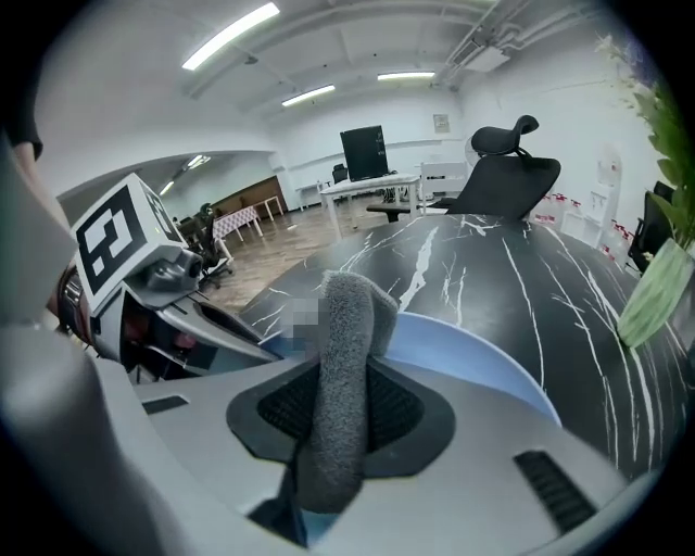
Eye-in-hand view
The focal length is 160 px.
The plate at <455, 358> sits 10.2 cm from the camera.
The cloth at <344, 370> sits 8.9 cm from the camera.
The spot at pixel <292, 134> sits 387.0 cm from the camera.
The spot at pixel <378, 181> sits 121.4 cm from the camera.
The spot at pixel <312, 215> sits 415.3 cm from the camera.
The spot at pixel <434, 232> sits 31.3 cm from the camera.
